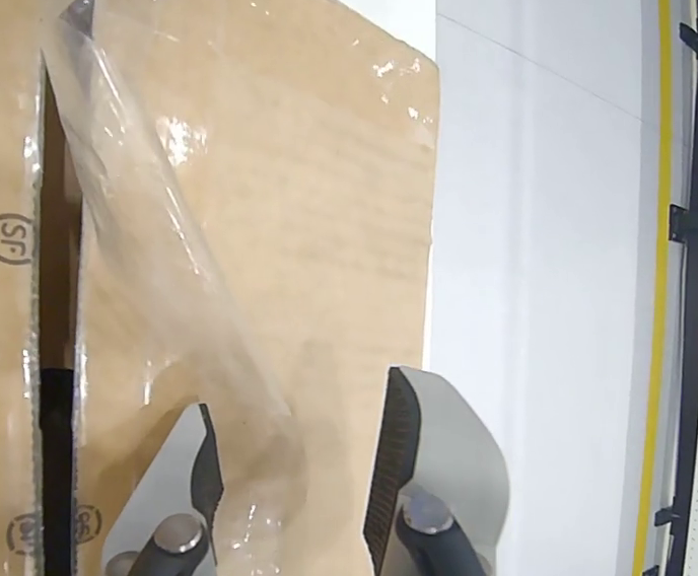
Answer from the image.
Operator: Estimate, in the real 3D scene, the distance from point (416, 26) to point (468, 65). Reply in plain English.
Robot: Close to 108.0 centimetres.
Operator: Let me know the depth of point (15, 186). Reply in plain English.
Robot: Its depth is about 9.0 centimetres.
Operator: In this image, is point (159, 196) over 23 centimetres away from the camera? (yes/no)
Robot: no
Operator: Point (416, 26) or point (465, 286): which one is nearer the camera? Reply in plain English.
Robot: It's point (416, 26).
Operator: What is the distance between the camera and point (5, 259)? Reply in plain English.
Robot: About 8.9 centimetres from the camera.
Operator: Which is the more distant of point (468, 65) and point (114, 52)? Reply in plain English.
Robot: Point (468, 65) is further.
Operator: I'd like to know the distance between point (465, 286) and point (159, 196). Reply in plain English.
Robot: Looks like 126.7 centimetres.
